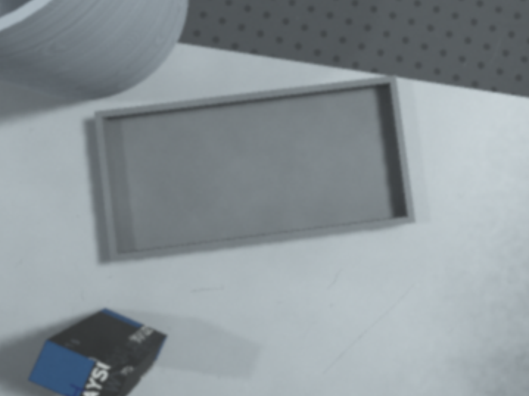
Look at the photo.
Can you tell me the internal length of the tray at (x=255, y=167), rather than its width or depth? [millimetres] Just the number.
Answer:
161
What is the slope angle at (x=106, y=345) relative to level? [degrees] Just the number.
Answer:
90
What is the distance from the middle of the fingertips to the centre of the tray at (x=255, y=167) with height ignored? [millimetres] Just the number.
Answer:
96
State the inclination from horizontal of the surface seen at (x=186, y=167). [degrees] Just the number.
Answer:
0
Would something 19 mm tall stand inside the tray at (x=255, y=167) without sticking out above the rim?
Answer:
Nope.
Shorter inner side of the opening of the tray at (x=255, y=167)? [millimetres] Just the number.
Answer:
76
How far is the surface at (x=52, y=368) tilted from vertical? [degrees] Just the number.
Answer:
90
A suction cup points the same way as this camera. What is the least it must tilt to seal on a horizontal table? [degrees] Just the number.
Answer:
4
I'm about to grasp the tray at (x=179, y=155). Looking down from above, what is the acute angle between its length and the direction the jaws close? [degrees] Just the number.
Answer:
7
